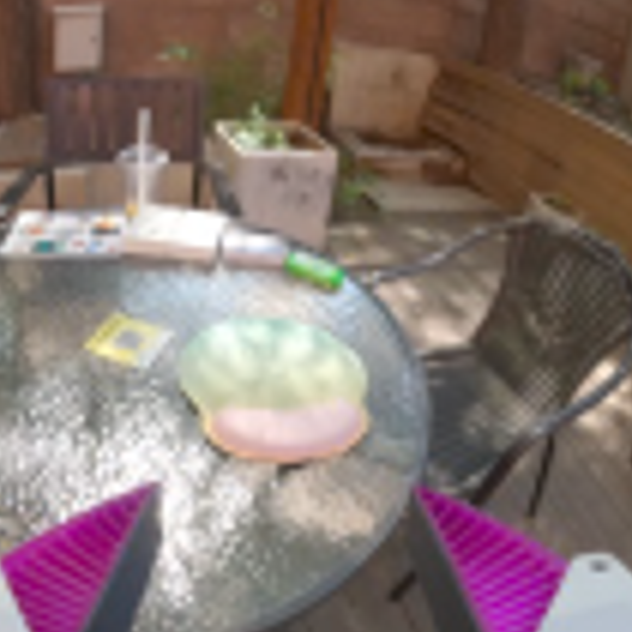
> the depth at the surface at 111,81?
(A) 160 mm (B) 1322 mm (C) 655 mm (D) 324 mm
(B)
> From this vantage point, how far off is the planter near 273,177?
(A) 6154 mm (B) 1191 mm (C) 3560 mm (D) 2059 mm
(D)
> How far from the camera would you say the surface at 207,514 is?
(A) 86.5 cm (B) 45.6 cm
(B)
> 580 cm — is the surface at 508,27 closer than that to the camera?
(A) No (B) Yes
(B)
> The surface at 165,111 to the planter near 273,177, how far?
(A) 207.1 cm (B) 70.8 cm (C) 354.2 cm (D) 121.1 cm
(B)
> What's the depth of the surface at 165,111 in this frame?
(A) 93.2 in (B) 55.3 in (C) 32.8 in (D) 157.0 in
(B)
